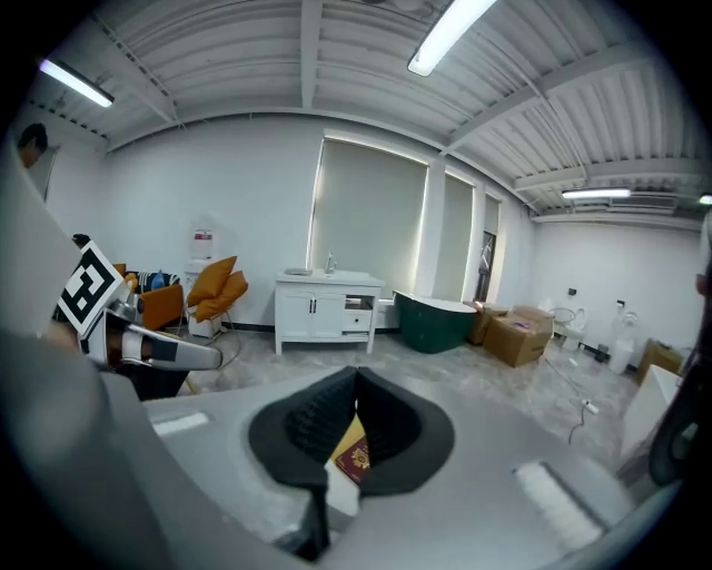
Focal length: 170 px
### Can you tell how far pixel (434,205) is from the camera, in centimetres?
About 199.0 cm from the camera.

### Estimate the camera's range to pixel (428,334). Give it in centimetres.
It's about 166.7 cm away.

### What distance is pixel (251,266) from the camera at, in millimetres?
Somewhere near 1653 mm.

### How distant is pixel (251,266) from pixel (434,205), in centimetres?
The distance is about 235.1 cm.

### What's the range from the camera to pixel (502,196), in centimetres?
About 224.2 cm from the camera.

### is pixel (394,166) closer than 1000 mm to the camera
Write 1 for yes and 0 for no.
0

